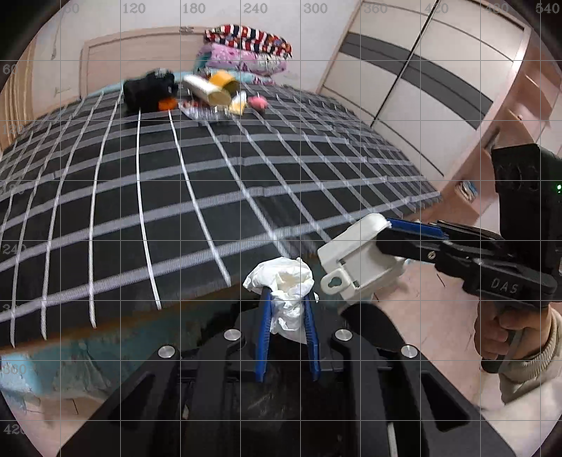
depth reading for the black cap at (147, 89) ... 21.3 cm
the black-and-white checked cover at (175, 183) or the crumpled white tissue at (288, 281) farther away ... the black-and-white checked cover
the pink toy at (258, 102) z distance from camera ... 31.7 cm
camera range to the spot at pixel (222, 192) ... 18.8 cm
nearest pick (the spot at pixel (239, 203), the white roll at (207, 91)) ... the spot at pixel (239, 203)
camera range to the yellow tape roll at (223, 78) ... 28.9 cm
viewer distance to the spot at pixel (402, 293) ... 118.3 cm
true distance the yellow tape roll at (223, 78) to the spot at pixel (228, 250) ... 32.7 cm
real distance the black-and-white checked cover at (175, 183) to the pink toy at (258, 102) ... 23.8 cm
